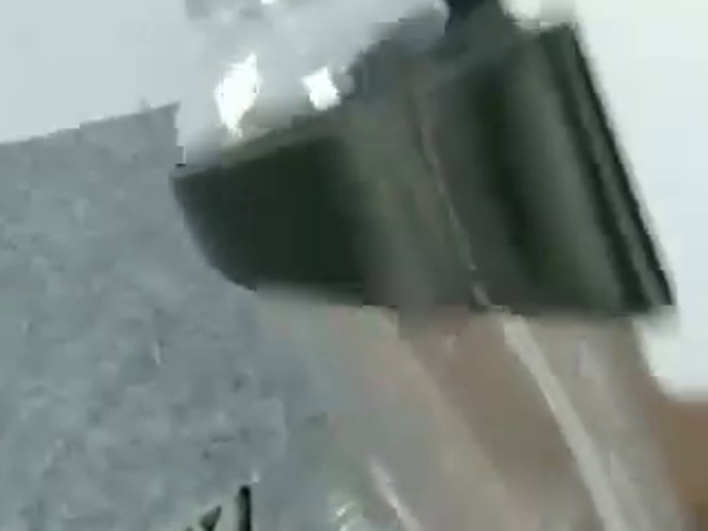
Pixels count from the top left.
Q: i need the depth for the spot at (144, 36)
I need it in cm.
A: 57.7
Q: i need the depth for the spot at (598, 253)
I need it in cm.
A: 7.7
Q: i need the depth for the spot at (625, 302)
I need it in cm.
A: 7.8
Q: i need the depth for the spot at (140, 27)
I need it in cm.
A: 57.3
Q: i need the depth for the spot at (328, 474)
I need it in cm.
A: 29.2
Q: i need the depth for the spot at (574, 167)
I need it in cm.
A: 7.6
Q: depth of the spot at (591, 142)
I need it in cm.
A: 7.4
